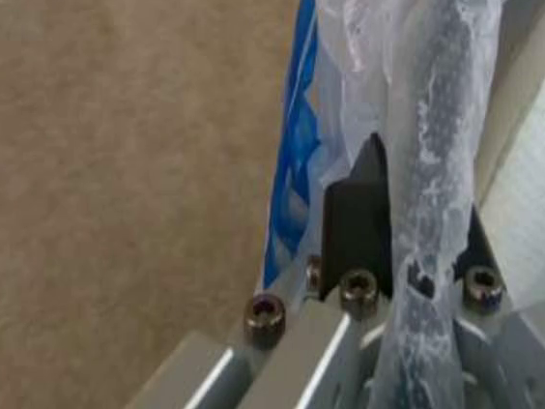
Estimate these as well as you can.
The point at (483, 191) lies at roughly 12.8 centimetres from the camera.
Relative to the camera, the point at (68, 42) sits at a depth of 46.6 centimetres.
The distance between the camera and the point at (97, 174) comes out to 43.2 centimetres.
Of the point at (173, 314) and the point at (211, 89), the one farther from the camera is the point at (211, 89).
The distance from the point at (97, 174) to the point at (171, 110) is 7.7 centimetres.
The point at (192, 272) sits 41.5 centimetres from the camera.
